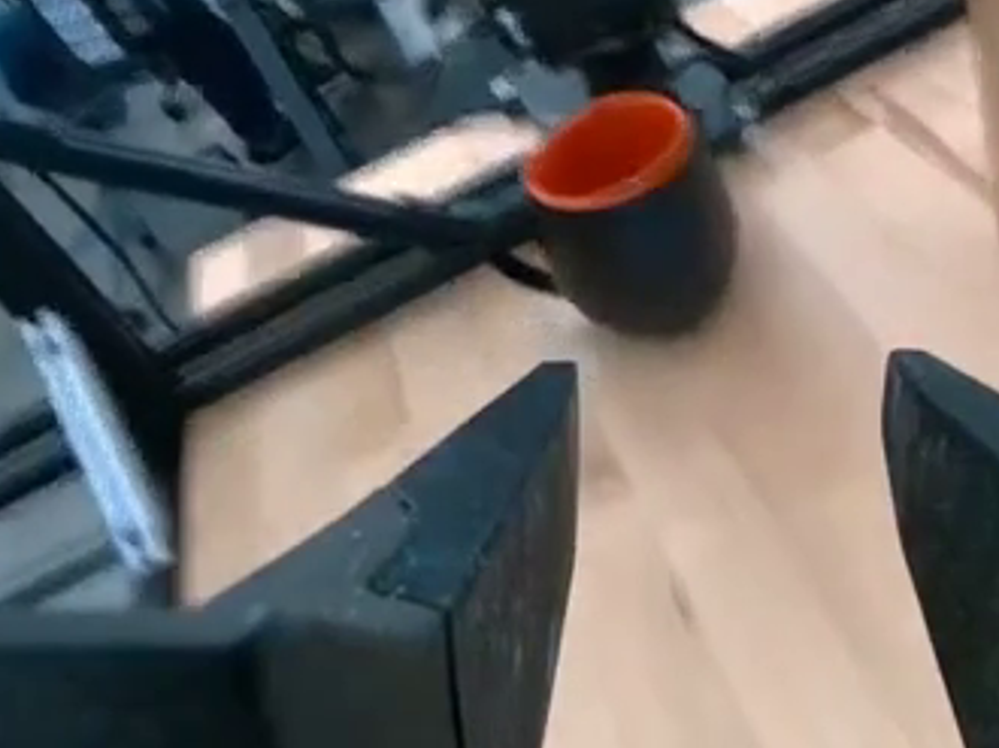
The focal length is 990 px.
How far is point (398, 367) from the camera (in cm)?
59.1
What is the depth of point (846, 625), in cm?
38.2
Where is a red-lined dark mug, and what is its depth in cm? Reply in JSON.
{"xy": [649, 213], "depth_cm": 47.0}
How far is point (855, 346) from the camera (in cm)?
48.7
